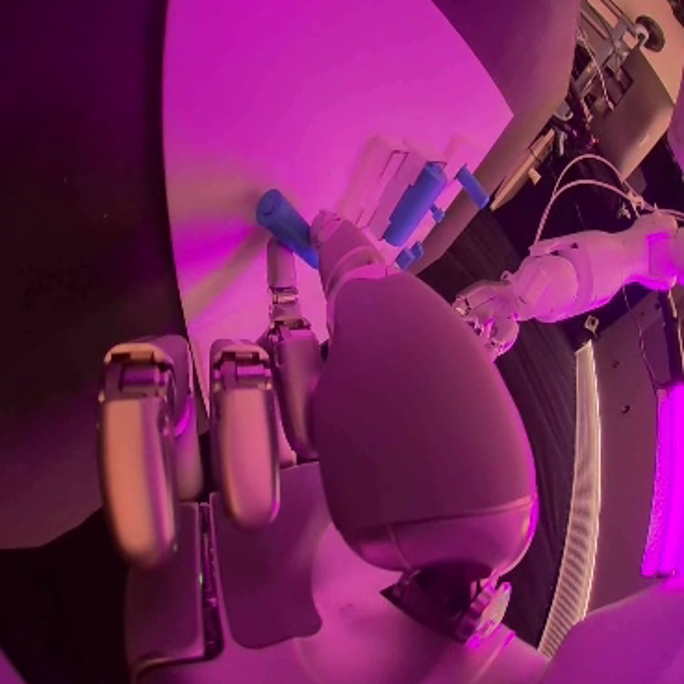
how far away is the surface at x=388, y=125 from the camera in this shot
4.6 in
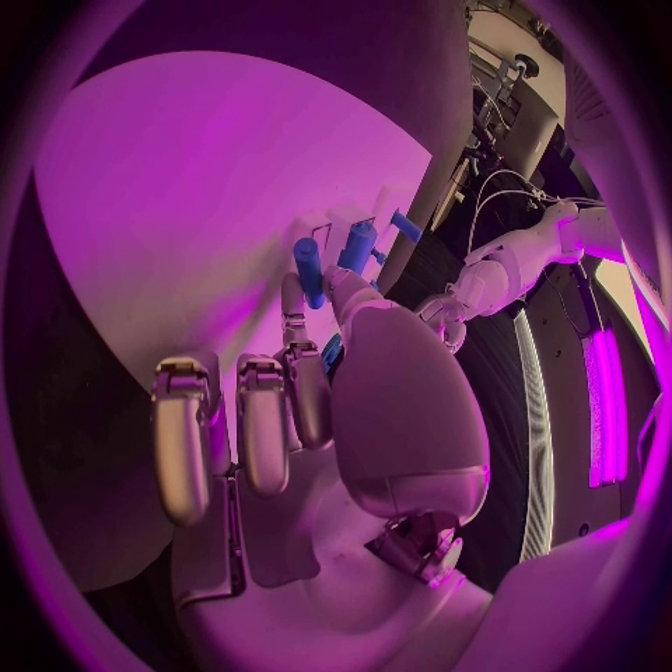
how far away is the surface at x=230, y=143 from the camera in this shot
2.0 in
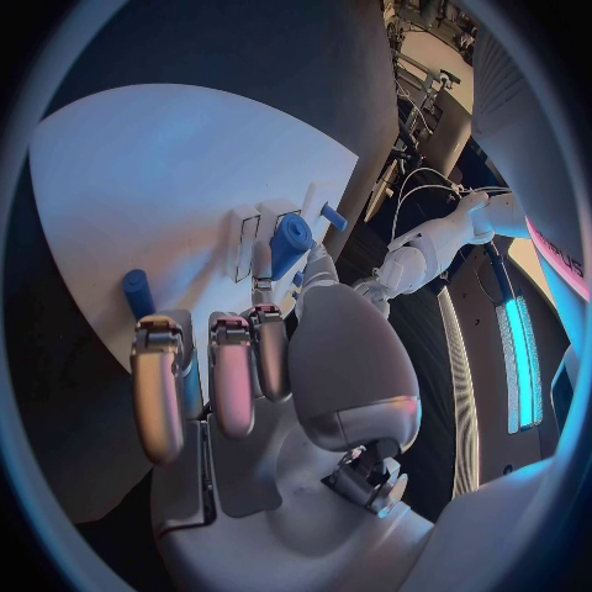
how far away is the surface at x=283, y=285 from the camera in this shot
11.5 in
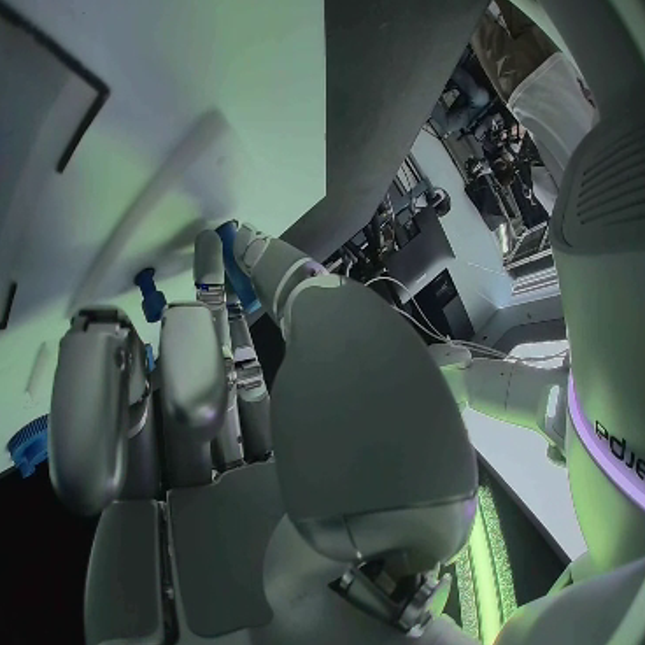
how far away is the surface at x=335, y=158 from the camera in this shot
6.9 in
